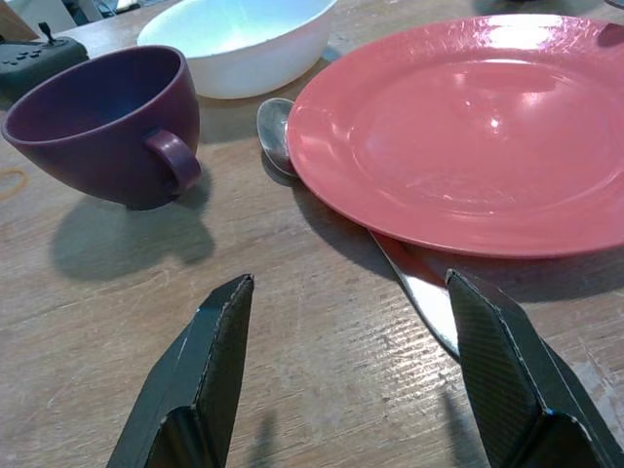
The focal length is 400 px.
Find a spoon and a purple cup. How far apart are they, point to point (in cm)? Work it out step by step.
Spoon: at (277, 133), depth ≈ 23.9 cm
Purple cup: at (106, 127), depth ≈ 17.6 cm
Offset across the image ≈ 7.1 cm
Depth offset = 23.9 - 17.6 = 6.3 cm
Total distance = √(offset across the image² + depth offset²) = √(7.1² + 6.3²) = 9.5 cm
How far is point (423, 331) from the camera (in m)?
0.150
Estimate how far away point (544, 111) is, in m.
0.218
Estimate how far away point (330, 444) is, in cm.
12.9
